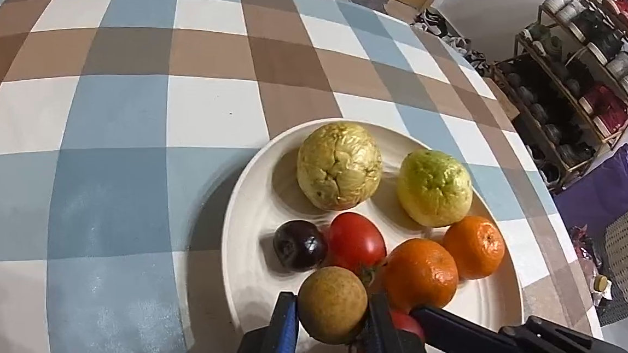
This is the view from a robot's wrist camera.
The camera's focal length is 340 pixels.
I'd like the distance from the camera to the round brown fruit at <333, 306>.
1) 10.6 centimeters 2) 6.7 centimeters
1) 10.6 centimeters
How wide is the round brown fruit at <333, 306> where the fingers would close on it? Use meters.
0.023 meters
